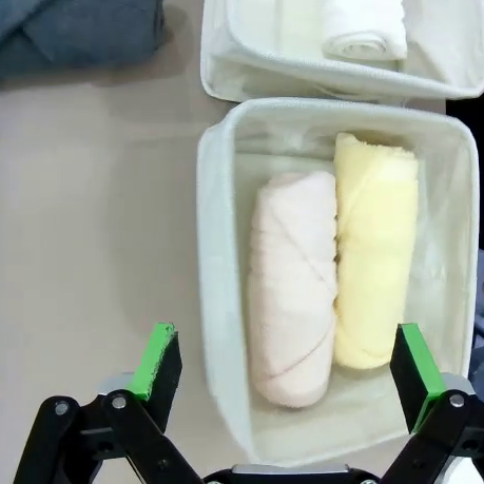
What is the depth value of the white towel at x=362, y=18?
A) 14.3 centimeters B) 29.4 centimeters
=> B)
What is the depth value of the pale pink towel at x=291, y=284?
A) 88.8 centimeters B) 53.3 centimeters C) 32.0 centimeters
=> C)
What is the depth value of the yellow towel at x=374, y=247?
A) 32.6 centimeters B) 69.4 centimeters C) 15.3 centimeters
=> A)
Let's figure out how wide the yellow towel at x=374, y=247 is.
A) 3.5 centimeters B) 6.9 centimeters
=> B)
